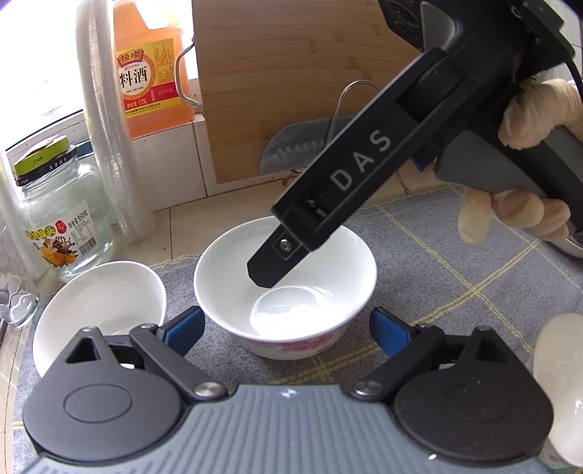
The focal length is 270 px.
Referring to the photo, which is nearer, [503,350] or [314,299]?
[503,350]

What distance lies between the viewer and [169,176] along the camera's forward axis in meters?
0.33

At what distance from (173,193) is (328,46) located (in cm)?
28.4

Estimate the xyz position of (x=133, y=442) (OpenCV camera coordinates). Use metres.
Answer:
(-0.031, 0.040, 0.037)

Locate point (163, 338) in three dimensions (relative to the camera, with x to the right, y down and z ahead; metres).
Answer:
(-0.049, 0.037, 0.095)

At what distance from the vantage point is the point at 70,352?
0.212ft

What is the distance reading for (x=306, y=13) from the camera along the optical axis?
0.820 ft

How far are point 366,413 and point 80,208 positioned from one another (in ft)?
0.96

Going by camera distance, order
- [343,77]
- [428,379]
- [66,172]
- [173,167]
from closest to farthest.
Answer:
[428,379]
[66,172]
[343,77]
[173,167]

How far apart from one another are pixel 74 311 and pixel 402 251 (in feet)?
0.97

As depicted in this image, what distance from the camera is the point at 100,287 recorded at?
0.17m

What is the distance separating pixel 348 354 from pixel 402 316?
0.06m

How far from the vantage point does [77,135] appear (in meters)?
0.33

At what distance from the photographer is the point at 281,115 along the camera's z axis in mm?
271

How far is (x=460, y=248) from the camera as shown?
250 millimetres

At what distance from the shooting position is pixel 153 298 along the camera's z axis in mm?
169

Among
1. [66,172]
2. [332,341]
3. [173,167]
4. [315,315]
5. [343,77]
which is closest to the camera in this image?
[332,341]

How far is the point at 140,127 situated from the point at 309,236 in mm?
322

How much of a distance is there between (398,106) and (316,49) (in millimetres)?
287

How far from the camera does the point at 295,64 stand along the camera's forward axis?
262 mm

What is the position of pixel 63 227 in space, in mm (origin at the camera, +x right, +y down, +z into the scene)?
(-226, -17, 202)

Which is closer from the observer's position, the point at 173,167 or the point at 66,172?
the point at 66,172

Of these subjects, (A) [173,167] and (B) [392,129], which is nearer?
(B) [392,129]
